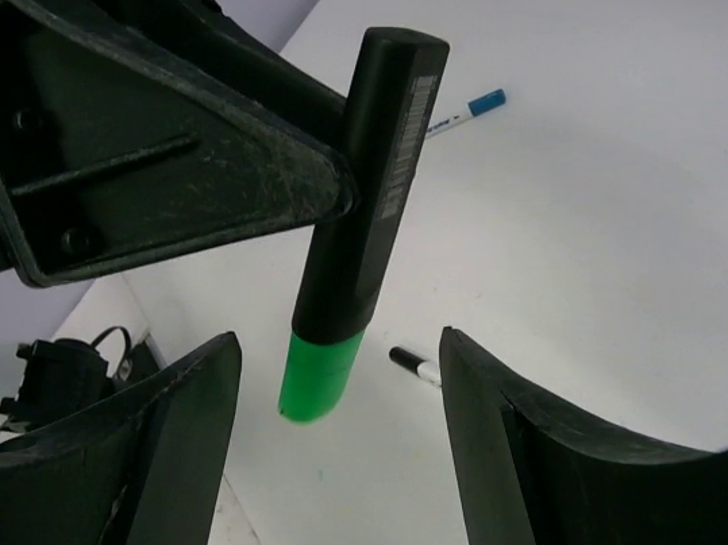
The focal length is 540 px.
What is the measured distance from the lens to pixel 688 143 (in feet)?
1.15

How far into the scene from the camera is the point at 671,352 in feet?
1.01

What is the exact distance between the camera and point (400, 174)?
11.6 cm

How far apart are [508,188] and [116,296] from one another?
522 mm

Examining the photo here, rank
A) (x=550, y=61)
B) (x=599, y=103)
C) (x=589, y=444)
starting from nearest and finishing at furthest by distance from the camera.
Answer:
(x=589, y=444) → (x=599, y=103) → (x=550, y=61)

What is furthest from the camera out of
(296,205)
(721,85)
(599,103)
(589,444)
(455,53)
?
(455,53)

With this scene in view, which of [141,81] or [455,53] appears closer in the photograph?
[141,81]

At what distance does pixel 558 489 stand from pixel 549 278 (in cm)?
32.3

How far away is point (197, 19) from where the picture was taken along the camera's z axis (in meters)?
0.14

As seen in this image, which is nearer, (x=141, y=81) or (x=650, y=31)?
(x=141, y=81)

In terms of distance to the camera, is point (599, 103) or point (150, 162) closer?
point (150, 162)

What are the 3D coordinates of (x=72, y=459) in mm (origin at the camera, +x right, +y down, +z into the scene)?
(-36, 23, 65)

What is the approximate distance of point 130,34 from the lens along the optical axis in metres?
0.12

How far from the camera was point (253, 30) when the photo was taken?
702 millimetres

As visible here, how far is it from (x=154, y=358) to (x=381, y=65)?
564 mm

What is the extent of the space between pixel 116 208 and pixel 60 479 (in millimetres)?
87

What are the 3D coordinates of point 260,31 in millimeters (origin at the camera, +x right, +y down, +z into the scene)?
(-139, -322, 709)

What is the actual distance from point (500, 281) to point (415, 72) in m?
0.30

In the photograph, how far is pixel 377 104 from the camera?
104 millimetres

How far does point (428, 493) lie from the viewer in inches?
13.92

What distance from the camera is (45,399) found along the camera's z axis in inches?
16.79

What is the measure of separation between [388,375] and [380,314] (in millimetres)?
53

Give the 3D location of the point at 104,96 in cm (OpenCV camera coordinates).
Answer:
(-6.0, -4.1, 12.3)
